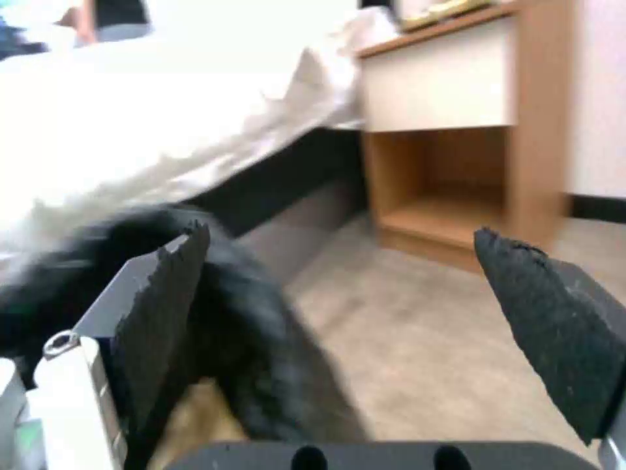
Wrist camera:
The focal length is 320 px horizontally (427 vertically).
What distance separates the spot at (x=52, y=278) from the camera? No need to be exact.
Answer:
The camera is 10 inches from the spot at (x=52, y=278).
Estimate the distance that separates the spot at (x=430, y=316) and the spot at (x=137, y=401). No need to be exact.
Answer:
About 28 inches apart.
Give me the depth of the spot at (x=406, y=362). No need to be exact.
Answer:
It's about 25 inches away.
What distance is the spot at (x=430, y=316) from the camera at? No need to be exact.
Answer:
Roughly 28 inches.
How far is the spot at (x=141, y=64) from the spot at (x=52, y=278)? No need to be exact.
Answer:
Around 18 inches, point to point.
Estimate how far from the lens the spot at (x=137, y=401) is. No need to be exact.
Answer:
3 inches from the camera.
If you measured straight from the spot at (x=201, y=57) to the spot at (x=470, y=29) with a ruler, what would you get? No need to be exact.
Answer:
roughly 21 inches
